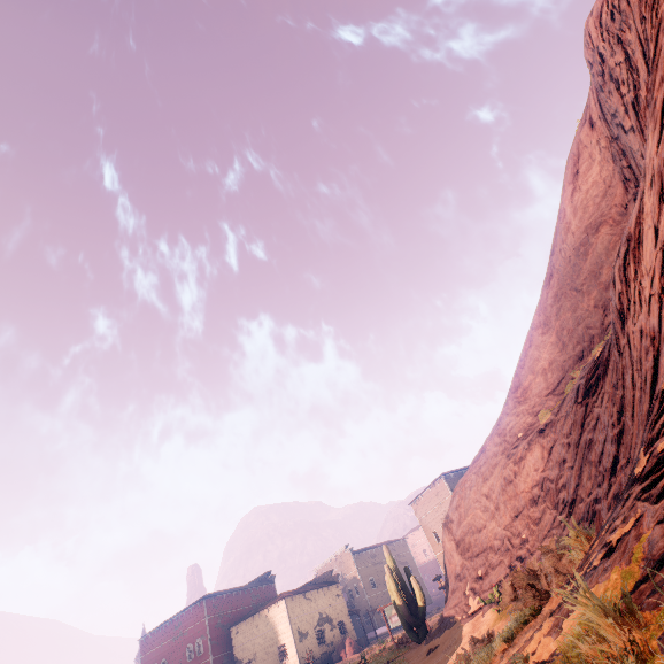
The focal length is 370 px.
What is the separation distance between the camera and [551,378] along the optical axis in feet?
50.7

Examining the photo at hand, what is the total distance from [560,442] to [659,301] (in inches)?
335

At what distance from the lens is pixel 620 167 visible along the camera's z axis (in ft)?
37.1

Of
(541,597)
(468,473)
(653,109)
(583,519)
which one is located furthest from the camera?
(468,473)

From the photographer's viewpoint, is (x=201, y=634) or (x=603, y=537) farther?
(x=201, y=634)

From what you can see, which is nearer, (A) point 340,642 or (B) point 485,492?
(B) point 485,492

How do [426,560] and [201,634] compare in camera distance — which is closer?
[201,634]

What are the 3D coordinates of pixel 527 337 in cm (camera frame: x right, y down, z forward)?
(927, 31, 1770)

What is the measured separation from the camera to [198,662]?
137 ft

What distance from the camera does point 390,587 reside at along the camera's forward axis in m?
17.3

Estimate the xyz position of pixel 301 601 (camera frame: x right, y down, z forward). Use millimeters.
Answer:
(-3549, 31202, 41080)

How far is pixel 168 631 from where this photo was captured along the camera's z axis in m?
46.7

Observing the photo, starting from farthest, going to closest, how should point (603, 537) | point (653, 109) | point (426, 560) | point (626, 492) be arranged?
point (426, 560)
point (653, 109)
point (626, 492)
point (603, 537)

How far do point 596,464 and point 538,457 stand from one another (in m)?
5.25

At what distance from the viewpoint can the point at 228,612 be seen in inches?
1790

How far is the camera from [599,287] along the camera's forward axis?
509 inches

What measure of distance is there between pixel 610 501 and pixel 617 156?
394 inches

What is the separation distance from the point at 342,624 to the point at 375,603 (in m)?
14.1

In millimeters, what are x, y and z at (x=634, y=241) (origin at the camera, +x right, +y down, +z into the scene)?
(4414, -1295, 5547)

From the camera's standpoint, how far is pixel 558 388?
14.6 meters

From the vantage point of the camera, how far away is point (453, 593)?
14.9 meters

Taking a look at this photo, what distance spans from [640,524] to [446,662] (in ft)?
35.5

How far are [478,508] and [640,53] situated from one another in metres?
16.3
